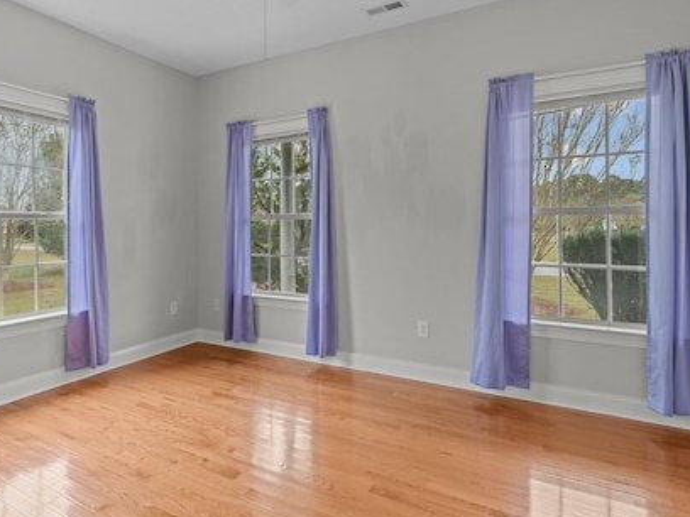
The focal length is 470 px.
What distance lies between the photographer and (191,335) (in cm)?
479

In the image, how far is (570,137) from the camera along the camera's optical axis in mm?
3506

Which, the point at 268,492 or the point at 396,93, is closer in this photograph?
the point at 268,492

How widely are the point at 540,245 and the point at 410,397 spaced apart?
1.45 metres

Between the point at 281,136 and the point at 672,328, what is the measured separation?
325 cm

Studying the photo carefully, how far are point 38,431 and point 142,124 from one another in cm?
275

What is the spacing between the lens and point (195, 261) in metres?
4.83

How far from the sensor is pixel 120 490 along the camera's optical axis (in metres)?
2.08

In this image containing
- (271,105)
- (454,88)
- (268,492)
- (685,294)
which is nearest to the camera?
(268,492)

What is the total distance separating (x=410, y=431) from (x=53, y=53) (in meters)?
3.73

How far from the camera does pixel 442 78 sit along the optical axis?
3.69 metres

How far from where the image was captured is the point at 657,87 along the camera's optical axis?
122 inches

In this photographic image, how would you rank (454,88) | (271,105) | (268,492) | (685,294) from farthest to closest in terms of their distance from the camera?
1. (271,105)
2. (454,88)
3. (685,294)
4. (268,492)

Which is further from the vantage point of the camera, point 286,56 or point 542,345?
point 286,56

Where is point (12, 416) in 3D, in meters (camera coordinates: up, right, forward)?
(-1.04, -2.18, 2.79)

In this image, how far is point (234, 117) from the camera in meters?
4.56

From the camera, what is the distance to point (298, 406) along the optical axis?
322cm

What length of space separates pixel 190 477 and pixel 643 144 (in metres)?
3.37

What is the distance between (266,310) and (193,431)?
1877 mm

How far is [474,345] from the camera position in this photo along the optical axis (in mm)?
3587

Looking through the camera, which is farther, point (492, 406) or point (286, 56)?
point (286, 56)

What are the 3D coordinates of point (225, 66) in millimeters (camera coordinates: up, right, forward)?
(1952, -1226, 4505)

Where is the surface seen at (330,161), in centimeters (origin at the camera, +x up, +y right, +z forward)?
(86, -15, 406)
